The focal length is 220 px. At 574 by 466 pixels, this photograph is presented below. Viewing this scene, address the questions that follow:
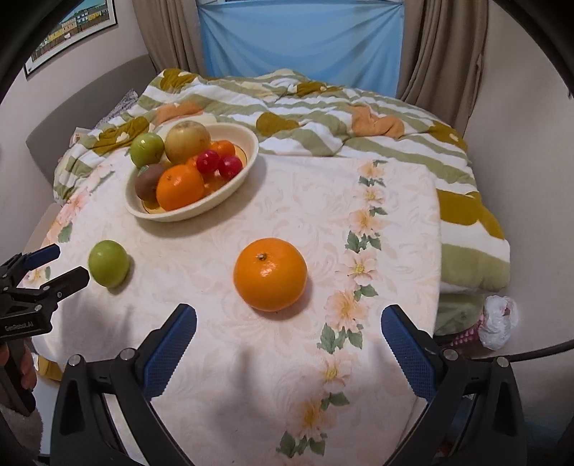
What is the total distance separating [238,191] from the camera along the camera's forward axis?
0.263 metres

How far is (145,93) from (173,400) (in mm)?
1361

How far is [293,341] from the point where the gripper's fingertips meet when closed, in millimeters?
59

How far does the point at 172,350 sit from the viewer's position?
0.253ft

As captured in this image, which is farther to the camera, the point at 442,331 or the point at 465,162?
the point at 465,162

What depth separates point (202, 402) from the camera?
5.53 inches

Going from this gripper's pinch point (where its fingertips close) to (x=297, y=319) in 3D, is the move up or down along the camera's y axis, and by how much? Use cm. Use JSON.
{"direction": "down", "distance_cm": 2.7}

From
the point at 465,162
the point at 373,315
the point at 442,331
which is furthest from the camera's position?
the point at 465,162

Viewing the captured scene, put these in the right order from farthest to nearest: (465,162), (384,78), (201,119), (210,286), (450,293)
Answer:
1. (384,78)
2. (201,119)
3. (465,162)
4. (450,293)
5. (210,286)

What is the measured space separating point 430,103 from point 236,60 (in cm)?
131.5

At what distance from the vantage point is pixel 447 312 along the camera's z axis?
40.1 cm

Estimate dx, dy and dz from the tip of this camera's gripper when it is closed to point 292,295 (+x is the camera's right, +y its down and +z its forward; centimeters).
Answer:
(0.2, 0.0, 3.0)

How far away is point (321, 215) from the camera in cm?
23.7

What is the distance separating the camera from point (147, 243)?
22.9cm

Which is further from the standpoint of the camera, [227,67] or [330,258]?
[227,67]

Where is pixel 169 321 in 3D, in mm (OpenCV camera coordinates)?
(-54, 35, 85)

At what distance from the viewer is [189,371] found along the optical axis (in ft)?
0.509

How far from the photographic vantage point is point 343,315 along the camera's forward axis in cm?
17.9

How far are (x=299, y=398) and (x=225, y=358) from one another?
0.228ft

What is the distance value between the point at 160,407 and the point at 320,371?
5.90 inches

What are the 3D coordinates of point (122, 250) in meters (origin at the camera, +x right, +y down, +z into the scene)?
(-0.187, 0.006, 0.197)

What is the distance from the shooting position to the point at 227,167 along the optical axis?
24.9 cm

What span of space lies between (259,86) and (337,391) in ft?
3.761

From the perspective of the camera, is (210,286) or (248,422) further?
(210,286)

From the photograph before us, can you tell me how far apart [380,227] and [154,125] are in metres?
1.072

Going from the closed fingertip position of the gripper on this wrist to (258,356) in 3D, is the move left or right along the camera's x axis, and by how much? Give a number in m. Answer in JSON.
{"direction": "left", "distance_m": 0.025}

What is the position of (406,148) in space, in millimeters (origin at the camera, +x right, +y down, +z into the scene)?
(401, -326, 614)
